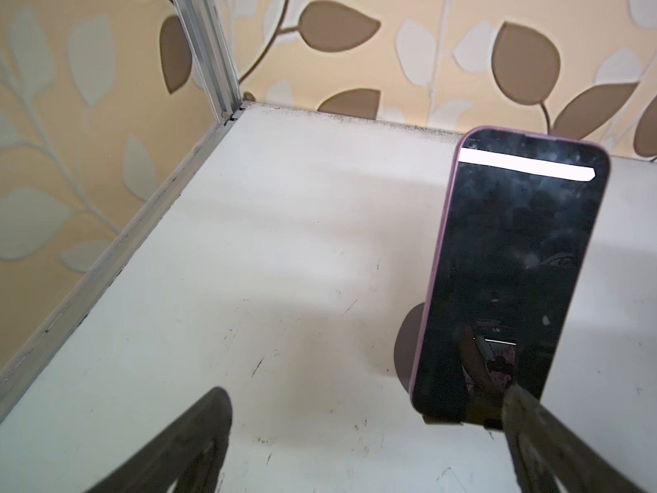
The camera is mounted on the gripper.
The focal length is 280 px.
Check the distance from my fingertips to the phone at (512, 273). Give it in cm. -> 9.4 cm
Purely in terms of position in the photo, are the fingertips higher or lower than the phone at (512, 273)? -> lower
